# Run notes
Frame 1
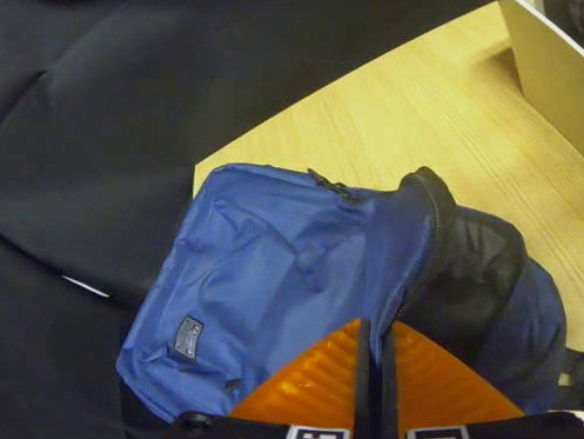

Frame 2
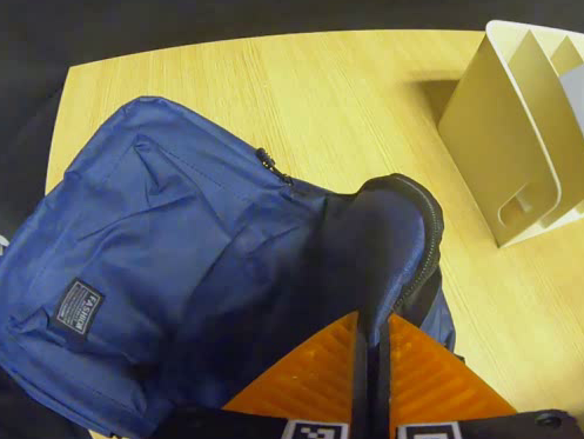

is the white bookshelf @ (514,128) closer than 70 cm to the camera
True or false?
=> true
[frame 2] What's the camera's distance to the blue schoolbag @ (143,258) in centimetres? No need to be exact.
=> 29 cm
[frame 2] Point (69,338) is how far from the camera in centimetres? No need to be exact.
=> 25 cm
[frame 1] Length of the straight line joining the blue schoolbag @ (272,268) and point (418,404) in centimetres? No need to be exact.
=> 28 cm
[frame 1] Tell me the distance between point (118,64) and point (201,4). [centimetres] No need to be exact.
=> 16 cm
